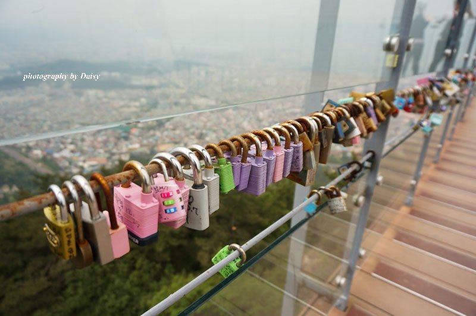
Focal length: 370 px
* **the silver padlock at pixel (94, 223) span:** 7.5cm
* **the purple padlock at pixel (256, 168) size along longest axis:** 7.1cm
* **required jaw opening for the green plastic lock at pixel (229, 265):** 3.3cm
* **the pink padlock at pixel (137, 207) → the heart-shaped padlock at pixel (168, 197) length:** 2.9cm
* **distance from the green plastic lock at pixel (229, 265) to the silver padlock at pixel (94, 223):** 19.9cm
